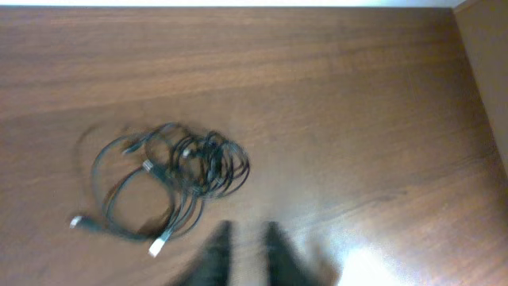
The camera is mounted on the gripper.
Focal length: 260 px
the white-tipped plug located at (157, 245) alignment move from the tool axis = 133 mm to the left; 209 mm down
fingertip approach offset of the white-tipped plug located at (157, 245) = 184 mm
